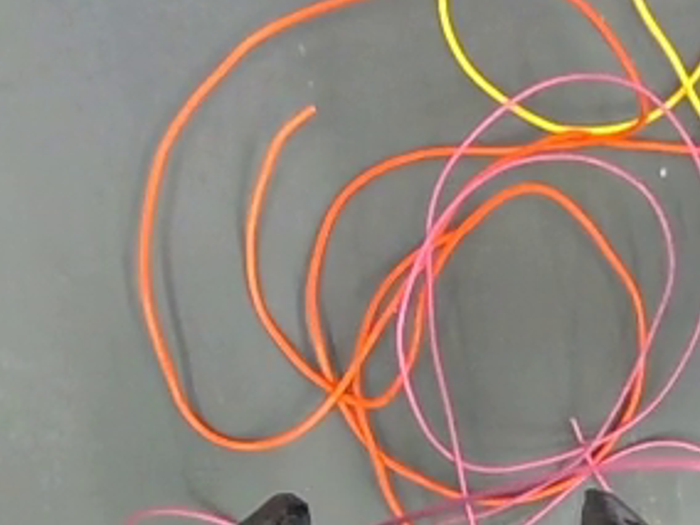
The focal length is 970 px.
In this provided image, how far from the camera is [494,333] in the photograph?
0.251 meters

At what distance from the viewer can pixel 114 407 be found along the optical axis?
23.9 centimetres

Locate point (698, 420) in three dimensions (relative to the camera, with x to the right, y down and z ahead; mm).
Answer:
(96, 43, 255)

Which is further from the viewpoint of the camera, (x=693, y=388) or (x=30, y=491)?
(x=693, y=388)

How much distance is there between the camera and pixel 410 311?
24.9 centimetres

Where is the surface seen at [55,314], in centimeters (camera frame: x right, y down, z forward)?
(-7.1, 1.3, 23.9)

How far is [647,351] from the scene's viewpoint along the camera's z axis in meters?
0.255

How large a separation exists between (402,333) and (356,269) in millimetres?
20

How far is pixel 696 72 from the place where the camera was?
10.34 inches

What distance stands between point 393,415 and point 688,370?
8.3 centimetres

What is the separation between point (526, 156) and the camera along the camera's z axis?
255 mm

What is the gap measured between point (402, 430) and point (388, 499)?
0.060 feet

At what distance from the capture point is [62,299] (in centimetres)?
24.0

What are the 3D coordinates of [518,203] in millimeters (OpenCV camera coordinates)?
(44, -15, 254)

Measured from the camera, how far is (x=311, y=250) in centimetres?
24.7

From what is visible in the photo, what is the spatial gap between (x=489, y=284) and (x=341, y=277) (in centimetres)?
3.9

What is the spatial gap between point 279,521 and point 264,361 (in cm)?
11.8

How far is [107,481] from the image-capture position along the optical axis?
9.34 inches

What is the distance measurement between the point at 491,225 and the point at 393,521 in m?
0.081
